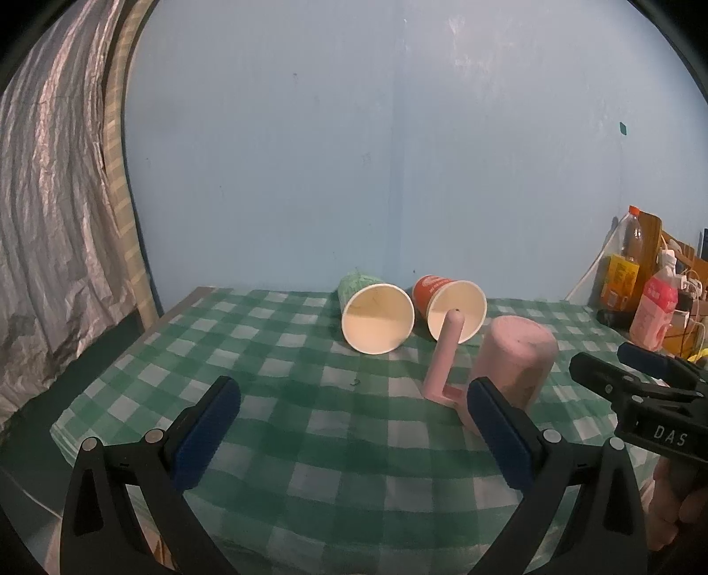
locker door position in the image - No locker door in this image
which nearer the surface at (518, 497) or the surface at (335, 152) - The surface at (518, 497)
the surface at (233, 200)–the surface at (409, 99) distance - 34.1 cm
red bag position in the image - Not in view
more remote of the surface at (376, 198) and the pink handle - The surface at (376, 198)
